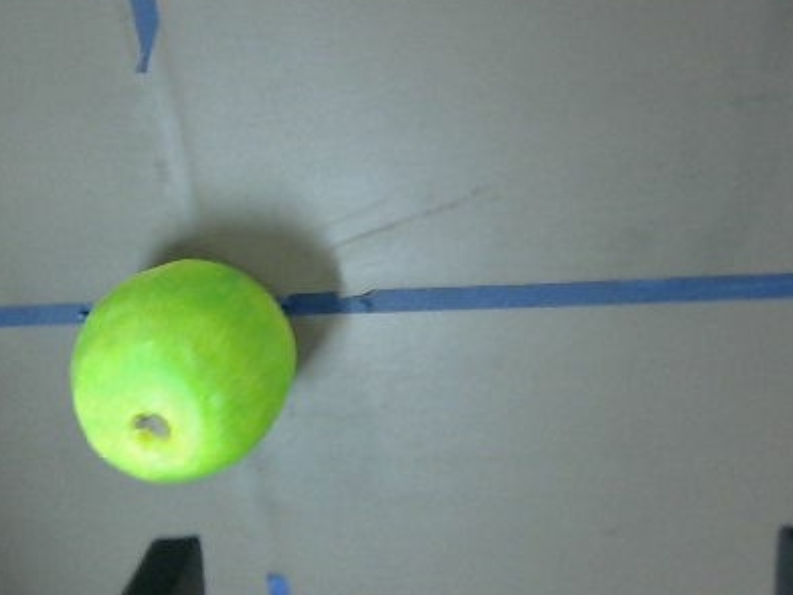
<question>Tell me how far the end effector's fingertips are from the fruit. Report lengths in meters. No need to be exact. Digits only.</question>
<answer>0.19</answer>
